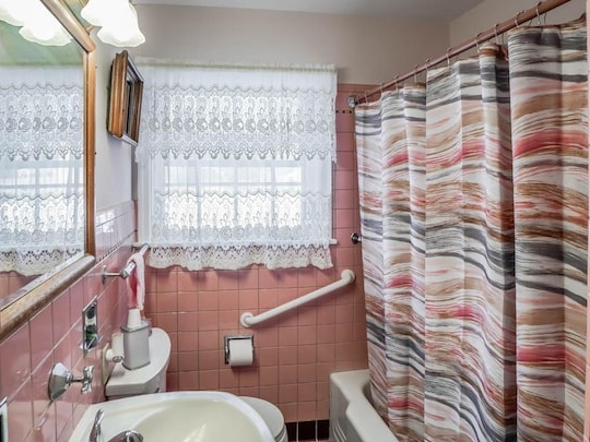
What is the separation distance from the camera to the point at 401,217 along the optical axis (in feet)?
5.82

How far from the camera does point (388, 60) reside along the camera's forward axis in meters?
2.29

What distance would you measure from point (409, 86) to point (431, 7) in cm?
78

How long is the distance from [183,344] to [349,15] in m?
2.00

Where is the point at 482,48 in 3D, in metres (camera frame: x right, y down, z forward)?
(0.57, -0.52, 1.24)

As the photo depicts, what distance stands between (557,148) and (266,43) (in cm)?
153

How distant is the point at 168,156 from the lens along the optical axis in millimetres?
1982

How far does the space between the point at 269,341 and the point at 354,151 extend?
3.79 ft

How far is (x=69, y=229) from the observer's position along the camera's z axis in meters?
0.97

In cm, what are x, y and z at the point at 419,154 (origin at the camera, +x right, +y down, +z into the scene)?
(50, -27, 164)

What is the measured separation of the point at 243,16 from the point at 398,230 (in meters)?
1.37

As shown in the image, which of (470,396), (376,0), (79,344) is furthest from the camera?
(376,0)

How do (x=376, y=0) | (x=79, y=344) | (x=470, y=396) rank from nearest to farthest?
(x=79, y=344)
(x=470, y=396)
(x=376, y=0)

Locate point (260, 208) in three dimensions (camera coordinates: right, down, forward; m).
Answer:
(-0.18, -0.06, 2.07)

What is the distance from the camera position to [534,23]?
1845 mm

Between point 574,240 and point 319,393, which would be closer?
point 574,240

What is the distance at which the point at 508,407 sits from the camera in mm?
1200

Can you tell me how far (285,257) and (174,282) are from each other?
61 cm

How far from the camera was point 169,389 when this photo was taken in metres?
2.10

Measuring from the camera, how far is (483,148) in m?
1.27

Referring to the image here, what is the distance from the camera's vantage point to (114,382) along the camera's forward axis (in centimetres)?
135

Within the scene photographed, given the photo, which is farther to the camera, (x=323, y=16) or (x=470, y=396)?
(x=323, y=16)
